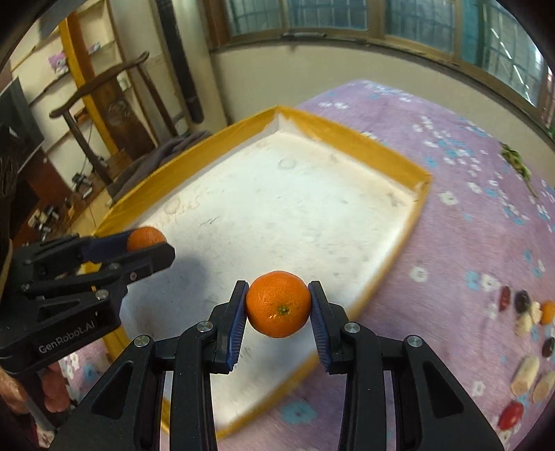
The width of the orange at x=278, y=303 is 3.3 cm.
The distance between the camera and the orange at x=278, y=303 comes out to 9.7 cm.
